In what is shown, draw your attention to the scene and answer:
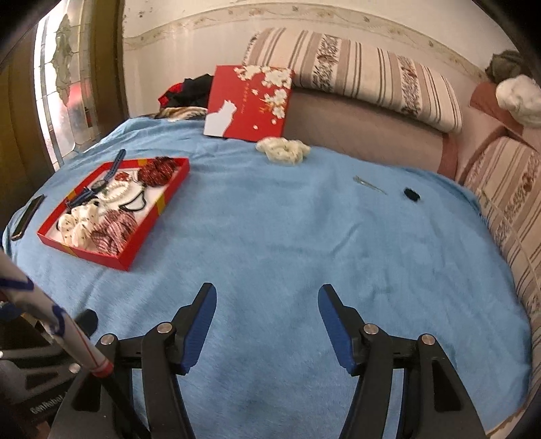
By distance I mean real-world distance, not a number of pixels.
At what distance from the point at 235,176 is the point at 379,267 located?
0.297m

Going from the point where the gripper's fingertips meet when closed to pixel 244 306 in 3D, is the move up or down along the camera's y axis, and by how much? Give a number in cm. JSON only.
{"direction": "down", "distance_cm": 4.2}

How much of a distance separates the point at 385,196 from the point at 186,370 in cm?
45.6

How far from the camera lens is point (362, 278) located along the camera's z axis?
24.5 centimetres

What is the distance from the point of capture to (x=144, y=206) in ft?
0.998

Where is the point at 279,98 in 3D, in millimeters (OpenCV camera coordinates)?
(34, -363, 476)

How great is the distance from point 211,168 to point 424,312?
453 millimetres

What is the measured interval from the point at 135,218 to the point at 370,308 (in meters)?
0.358

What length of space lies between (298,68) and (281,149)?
0.955ft

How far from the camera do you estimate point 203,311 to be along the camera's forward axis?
0.091 meters

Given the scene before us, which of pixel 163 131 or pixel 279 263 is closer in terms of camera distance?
pixel 279 263

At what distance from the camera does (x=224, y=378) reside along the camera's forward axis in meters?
0.151

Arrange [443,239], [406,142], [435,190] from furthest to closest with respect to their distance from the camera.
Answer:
[406,142] → [435,190] → [443,239]

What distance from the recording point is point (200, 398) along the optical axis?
13.3 cm

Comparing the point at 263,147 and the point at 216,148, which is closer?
the point at 263,147

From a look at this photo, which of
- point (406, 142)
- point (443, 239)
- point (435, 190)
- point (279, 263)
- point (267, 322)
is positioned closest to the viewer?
point (267, 322)

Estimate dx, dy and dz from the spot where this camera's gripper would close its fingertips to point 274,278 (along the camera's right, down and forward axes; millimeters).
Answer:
(7, 18, 110)

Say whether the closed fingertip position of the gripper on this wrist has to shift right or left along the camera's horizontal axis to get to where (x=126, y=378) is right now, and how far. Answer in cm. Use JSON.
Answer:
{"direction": "left", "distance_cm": 5.5}

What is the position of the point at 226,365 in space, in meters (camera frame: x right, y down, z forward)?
(-0.038, 0.122, 0.161)

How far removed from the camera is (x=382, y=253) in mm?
278

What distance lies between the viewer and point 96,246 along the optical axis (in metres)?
0.226

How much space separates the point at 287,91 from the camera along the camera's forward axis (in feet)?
1.522

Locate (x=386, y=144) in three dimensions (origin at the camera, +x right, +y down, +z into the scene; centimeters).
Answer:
(37.1, -27.4, 52.5)

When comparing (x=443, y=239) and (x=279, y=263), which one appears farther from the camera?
(x=443, y=239)

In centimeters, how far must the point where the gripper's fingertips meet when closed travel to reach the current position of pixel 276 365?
9.4

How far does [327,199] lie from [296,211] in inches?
2.80

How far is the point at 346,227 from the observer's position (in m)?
0.312
